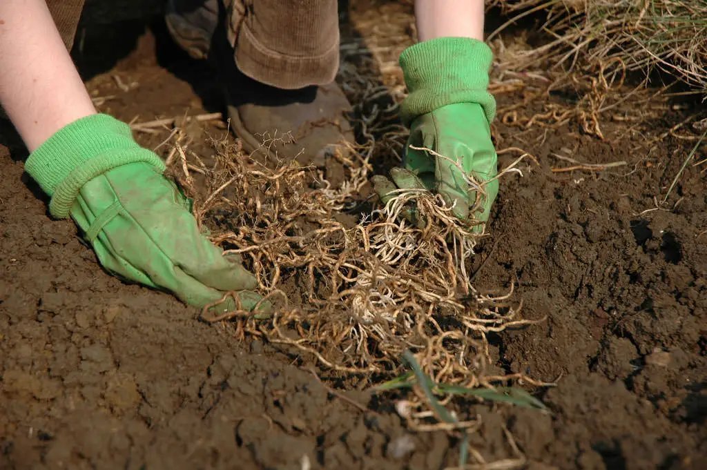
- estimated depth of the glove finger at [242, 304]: 920 mm
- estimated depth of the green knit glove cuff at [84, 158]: 930 mm
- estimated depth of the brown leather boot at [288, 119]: 1172 mm
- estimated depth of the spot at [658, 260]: 953 mm
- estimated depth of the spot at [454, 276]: 925 mm
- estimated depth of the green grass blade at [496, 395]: 803 mm
